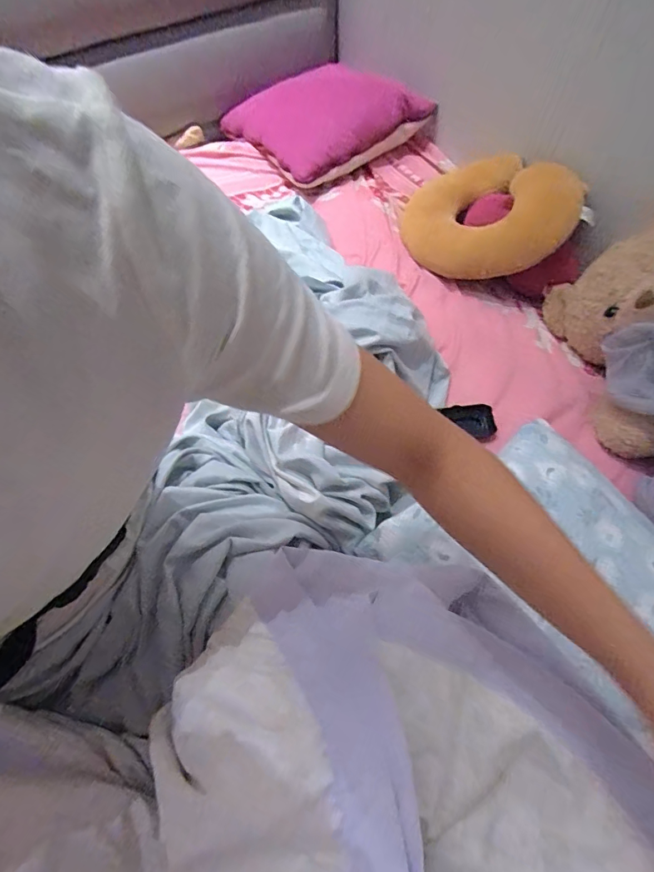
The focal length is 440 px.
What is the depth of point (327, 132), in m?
0.908
